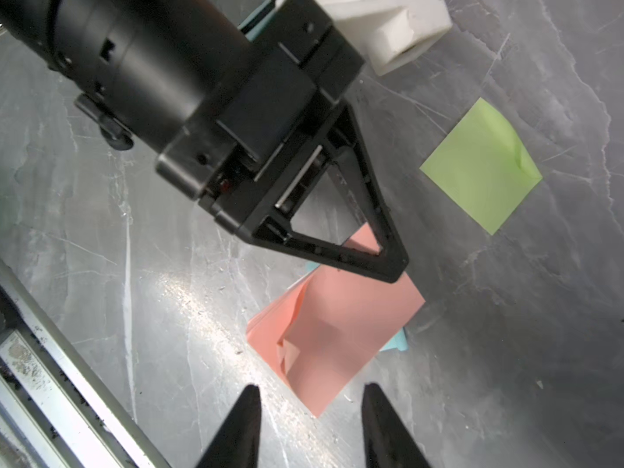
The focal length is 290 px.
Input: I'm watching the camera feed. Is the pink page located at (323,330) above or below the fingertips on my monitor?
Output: above
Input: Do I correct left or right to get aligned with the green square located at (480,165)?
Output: right
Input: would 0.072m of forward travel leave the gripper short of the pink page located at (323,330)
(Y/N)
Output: N
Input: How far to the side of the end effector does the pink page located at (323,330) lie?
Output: right 0.009m
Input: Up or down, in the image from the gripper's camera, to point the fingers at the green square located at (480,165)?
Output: up
